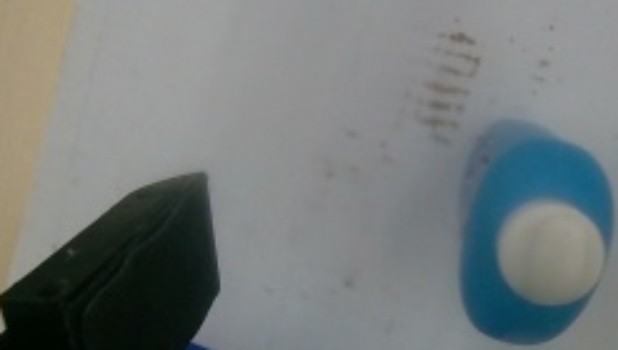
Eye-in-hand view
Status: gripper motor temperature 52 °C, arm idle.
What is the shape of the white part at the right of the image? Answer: Round, roughly circular
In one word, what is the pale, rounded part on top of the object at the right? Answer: Cap
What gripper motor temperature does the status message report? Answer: The reported gripper motor temperature is 52 °C.
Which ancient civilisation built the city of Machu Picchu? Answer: The Inca civilisation
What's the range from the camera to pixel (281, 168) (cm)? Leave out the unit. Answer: 37.7
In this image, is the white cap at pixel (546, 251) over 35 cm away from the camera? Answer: No
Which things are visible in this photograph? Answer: Blue container, dark gripper finger, marked pale surface
